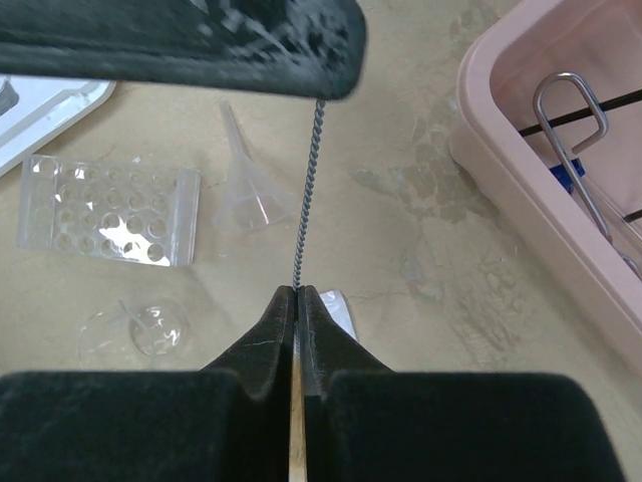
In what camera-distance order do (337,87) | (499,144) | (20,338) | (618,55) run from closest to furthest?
(337,87), (499,144), (618,55), (20,338)

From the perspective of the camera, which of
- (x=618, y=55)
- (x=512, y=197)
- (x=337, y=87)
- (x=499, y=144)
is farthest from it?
(x=618, y=55)

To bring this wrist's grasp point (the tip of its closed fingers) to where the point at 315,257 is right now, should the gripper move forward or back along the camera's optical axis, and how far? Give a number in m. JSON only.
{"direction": "forward", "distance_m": 0.205}

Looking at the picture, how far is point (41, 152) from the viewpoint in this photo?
1.192 ft

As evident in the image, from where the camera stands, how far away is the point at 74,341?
1.198 ft

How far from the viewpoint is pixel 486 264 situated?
34.7 centimetres

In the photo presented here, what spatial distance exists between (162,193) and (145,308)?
0.10 metres

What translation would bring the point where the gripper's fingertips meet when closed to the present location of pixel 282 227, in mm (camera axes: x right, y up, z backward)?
(-23, 29, -205)

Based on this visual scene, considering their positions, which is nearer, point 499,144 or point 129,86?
point 499,144

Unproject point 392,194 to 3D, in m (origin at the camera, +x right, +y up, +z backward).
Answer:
(0.056, 0.037, -0.350)

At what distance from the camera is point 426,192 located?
0.35 m

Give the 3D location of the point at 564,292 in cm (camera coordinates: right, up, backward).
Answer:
(18.8, -4.0, -34.4)

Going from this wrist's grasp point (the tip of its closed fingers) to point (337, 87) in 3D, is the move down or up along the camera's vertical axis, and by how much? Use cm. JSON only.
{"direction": "up", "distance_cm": 4.1}

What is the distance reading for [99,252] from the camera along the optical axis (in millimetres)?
362

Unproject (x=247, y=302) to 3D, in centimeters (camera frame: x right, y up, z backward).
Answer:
(-6.1, -5.1, -35.7)

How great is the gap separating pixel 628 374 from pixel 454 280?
0.15m

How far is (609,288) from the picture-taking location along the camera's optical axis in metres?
0.21

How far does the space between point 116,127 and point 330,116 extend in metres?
0.18

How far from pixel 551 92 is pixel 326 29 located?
1.108 feet

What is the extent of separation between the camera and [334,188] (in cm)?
35.2

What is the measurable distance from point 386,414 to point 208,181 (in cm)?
34.5

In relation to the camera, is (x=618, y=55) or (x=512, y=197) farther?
(x=618, y=55)

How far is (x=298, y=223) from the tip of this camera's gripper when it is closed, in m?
0.21

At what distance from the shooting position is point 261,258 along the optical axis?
356mm

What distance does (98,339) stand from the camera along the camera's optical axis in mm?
364

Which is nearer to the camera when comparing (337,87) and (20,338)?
(337,87)

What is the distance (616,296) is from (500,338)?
15.0 cm
